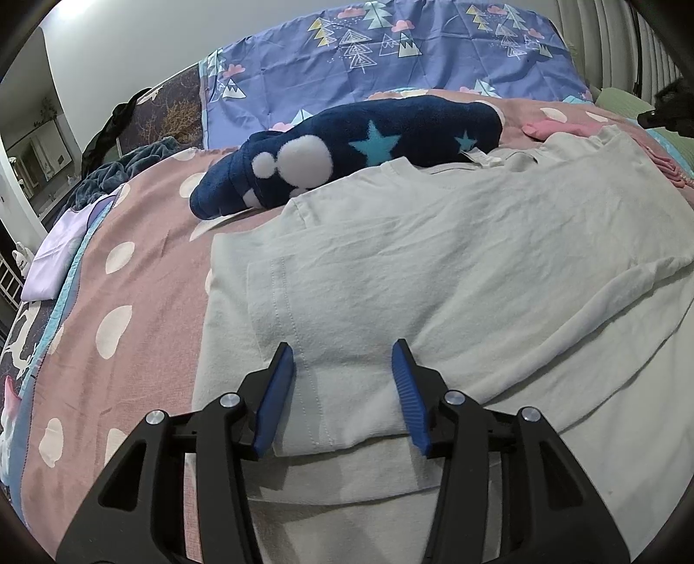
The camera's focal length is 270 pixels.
[request] depth of the blue tree-print pillow located at (390, 57)
Report lengths in centimeters. No need to be exact. Spell it out.
[reply] sixty-two centimetres
[request] How much further from the camera does the navy star-patterned fleece garment located at (347, 147) appear to be than the spot at pixel (367, 502) (centimeters)? No need to be exact. Spell it out.
[reply] eighteen centimetres
[request] Straight-line distance, the blue tree-print pillow located at (390, 57) to the pale grey-green T-shirt located at (456, 260) (centimeters)? No need to be exact. Spell it out.
[reply] eighty-seven centimetres
[request] For my depth test, please say which of the pale grey-green T-shirt located at (456, 260) and the spot at pixel (525, 360) is the farther object.
[reply] the pale grey-green T-shirt located at (456, 260)
[request] What's the camera's distance to the spot at pixel (437, 64) (centimeters)? No need to be exact. Spell it out.
[reply] sixty-two centimetres
[request] I'm checking: the spot at pixel (198, 454) further than 2 centimetres from the camera?
[reply] yes
[request] Say which is nearer to the lens: the spot at pixel (206, 292) or the spot at pixel (503, 135).
[reply] the spot at pixel (206, 292)
